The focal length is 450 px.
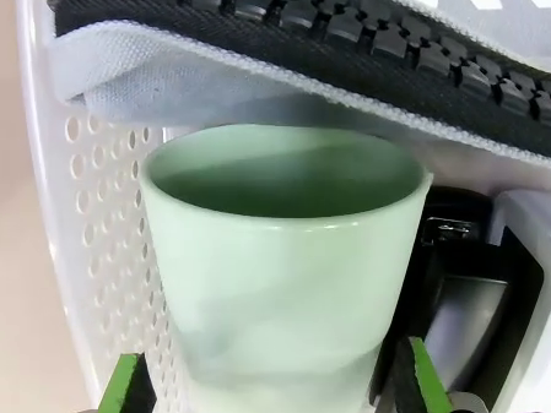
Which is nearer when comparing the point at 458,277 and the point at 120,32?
the point at 120,32

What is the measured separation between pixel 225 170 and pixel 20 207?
0.15m

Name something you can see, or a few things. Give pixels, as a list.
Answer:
- pale green cup (285, 292)

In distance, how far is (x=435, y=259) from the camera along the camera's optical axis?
144 millimetres

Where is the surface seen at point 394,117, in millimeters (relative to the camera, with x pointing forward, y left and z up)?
(77, -21, 16)

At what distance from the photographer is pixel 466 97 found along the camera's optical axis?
0.07 metres

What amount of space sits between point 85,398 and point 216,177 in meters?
0.23

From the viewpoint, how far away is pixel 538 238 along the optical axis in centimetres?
13.1

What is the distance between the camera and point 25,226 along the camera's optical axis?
8.83 inches

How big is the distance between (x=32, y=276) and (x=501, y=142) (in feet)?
0.83

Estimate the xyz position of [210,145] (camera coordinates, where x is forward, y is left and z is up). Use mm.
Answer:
(137, 20, 19)

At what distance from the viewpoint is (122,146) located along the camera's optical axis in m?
0.16

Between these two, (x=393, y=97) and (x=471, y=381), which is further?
(x=471, y=381)

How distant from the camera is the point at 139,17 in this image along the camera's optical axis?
8.0 cm

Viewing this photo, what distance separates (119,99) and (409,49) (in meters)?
0.08

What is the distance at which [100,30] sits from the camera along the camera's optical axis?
8.5 centimetres

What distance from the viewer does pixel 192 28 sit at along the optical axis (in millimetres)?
78

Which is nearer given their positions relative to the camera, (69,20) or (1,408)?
(69,20)
